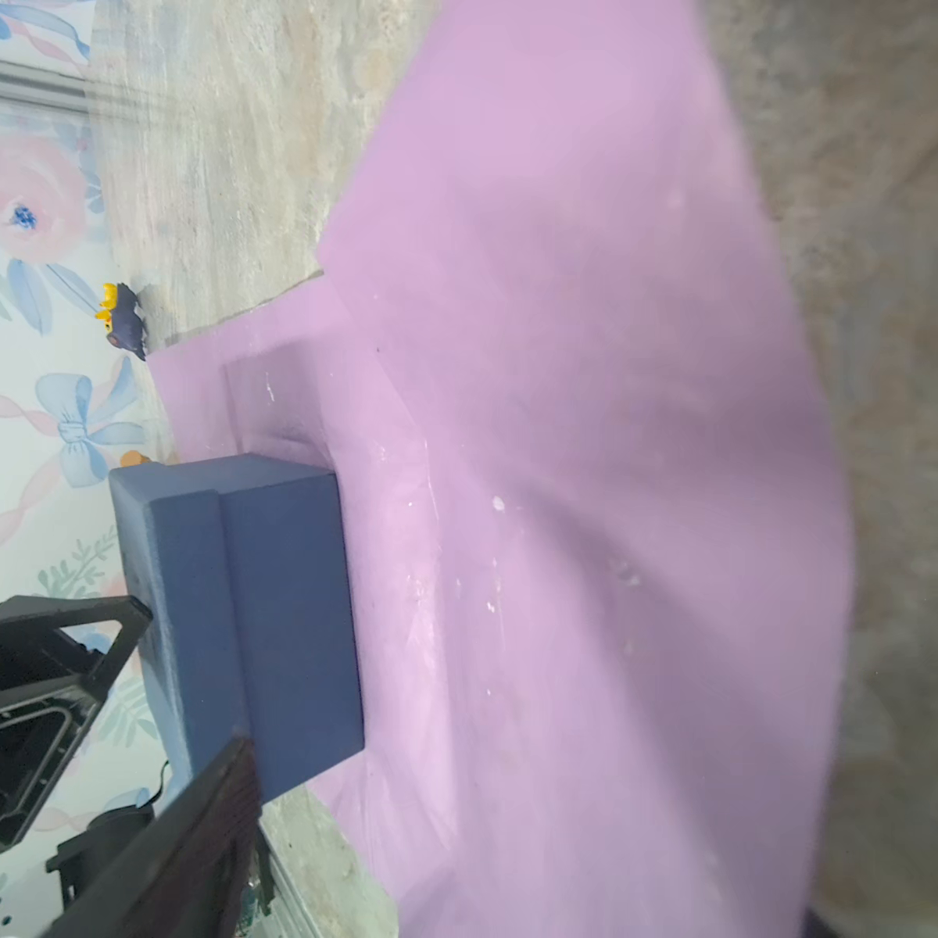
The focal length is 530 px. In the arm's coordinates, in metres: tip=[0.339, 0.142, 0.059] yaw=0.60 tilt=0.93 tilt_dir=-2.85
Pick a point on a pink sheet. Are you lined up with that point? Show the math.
Pink sheet: pixel (633, 633)
Where the gripper would land, going straight down: (614, 669)
Gap right in the picture ≈ 0.005 m
Gap up in the picture ≈ 0.010 m
Picture right, in the arm's axes = (cos(yaw), sin(yaw)) = (cos(0.60), sin(0.60)) = (0.825, 0.565)
Picture up, in the arm's axes = (-sin(yaw), cos(yaw)) = (-0.565, 0.825)
Move = gap right × picture right + gap up × picture up = 0.005 × (0.825, 0.565) + 0.010 × (-0.565, 0.825) = (-0.002, 0.011) m
Target = tip + move = (0.339, 0.142) + (-0.002, 0.011) = (0.337, 0.153) m
Distance to move = √((-0.002)² + 0.011²) = 0.011 m
Lined up (within 0.02 m)? 0.011 < 0.02, so yes
